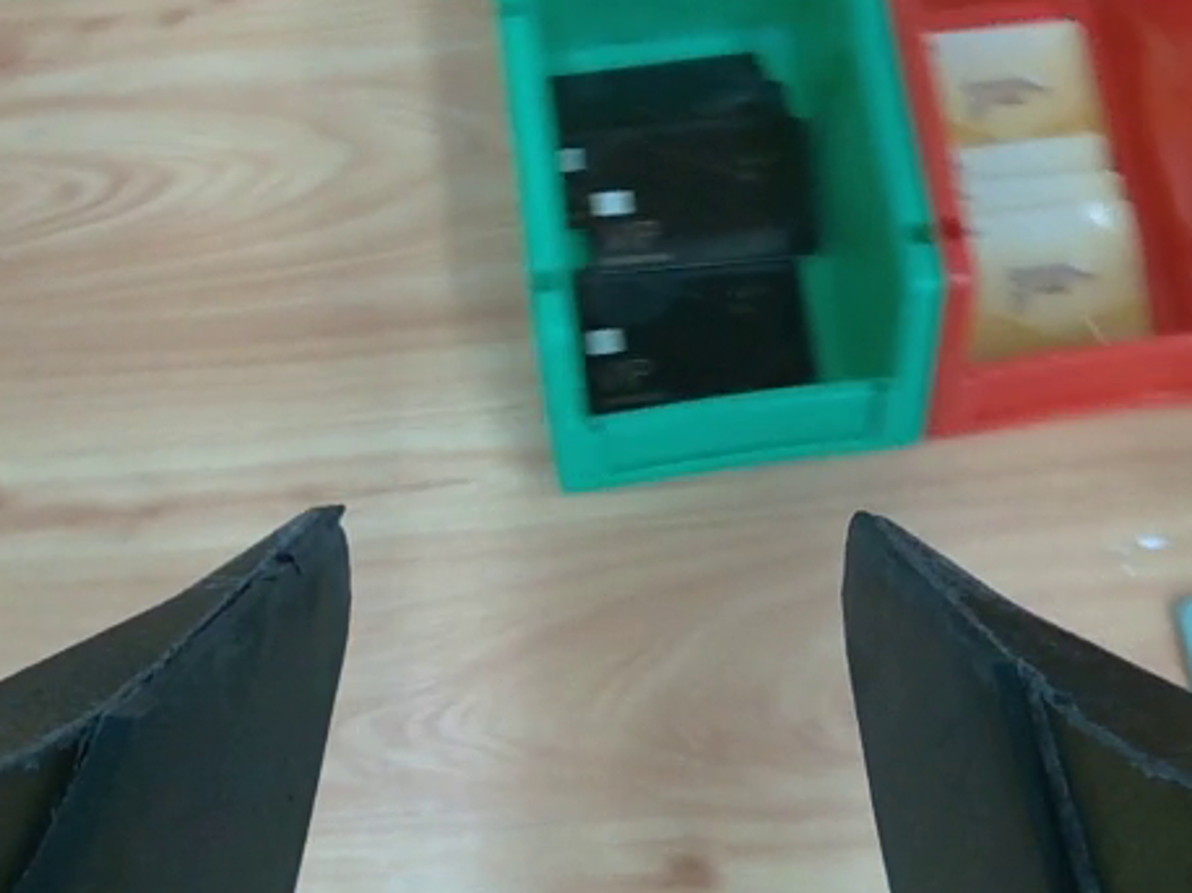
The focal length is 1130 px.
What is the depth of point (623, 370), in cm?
40.0
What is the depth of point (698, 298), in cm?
40.6
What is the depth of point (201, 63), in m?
0.423
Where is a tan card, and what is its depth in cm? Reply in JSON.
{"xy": [1018, 87], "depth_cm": 42.0}
